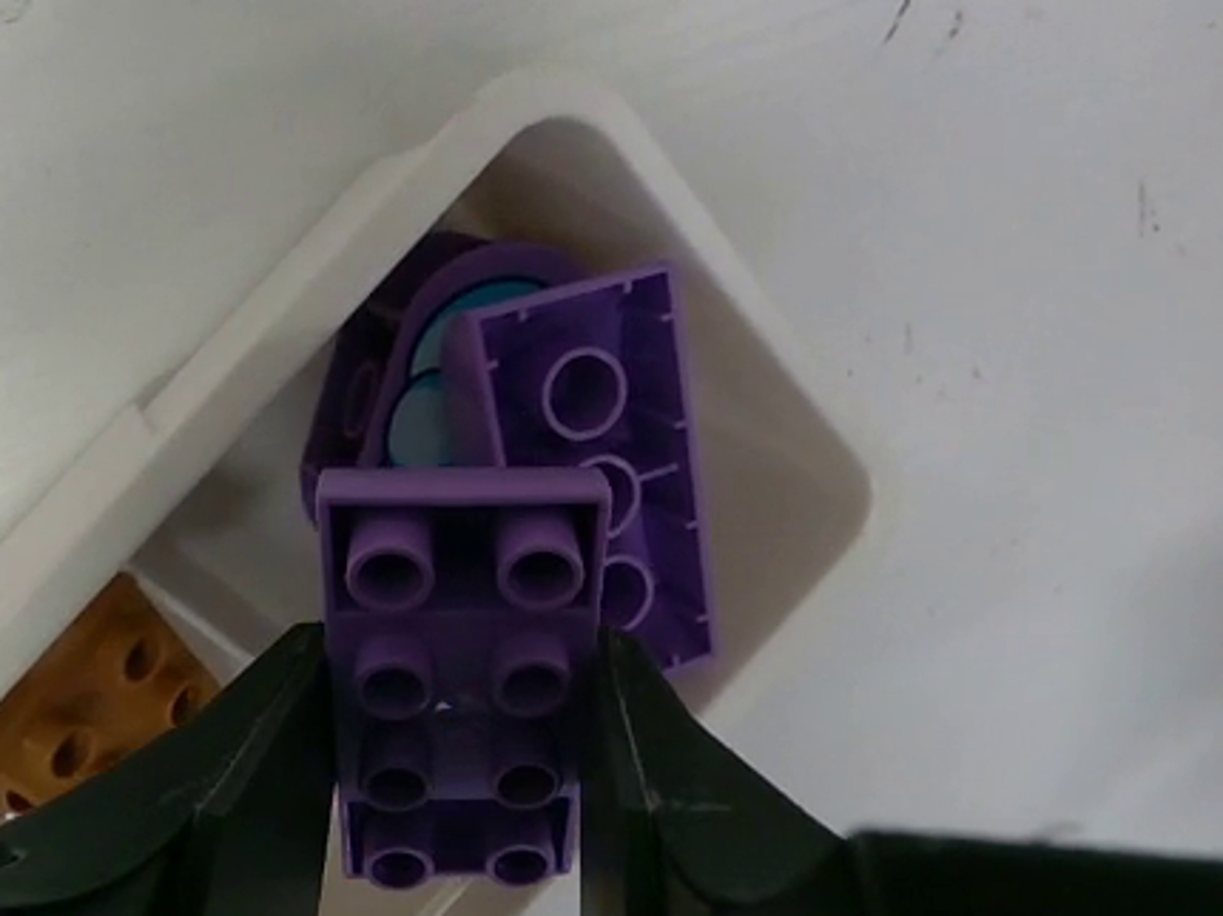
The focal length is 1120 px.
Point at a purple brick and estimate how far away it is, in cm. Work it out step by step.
Location: (462, 570)
Endpoints: (334, 678), (587, 678)
Apparent size = 587 - 334 = 253 px
True size ~ 2.9 cm
Depth = focal length * true size / apparent size = 1120 * 2.9 / 253 = 12.8 cm
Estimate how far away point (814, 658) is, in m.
0.265
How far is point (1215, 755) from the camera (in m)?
0.337
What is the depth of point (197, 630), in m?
0.208
